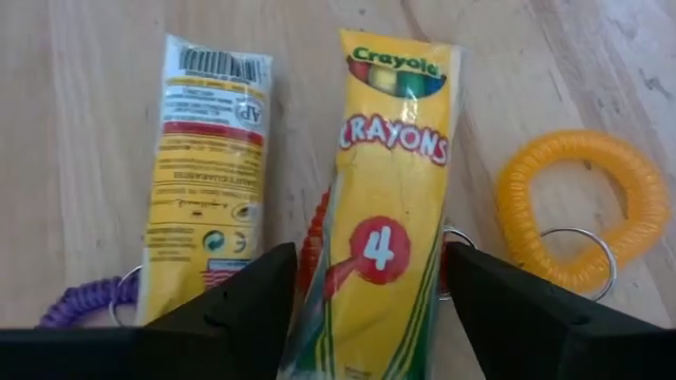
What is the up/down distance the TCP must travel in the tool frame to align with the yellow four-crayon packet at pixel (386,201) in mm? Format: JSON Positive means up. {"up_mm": 27}
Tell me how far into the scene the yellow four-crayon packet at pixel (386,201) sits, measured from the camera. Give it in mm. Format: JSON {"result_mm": 79}
